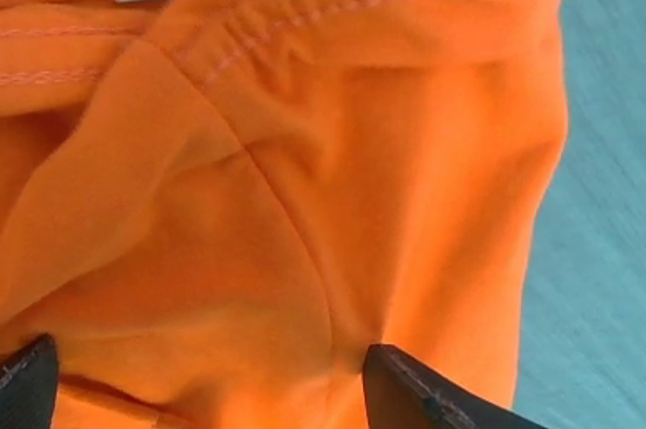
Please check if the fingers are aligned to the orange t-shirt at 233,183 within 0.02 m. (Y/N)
N

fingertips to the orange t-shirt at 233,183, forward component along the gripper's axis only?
Roughly 20 mm ahead of the tips.

